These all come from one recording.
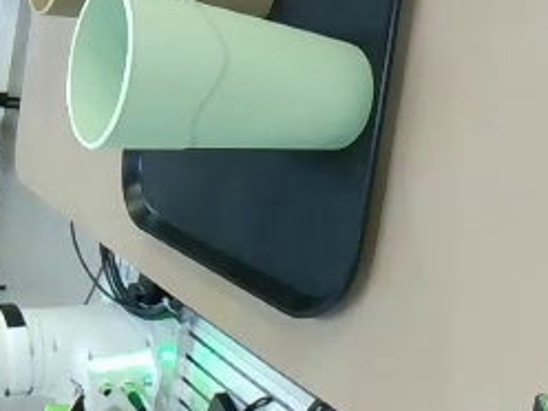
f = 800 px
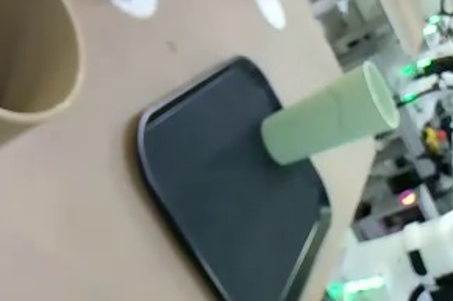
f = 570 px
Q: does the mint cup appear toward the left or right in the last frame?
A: right
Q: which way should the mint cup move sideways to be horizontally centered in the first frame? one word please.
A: right
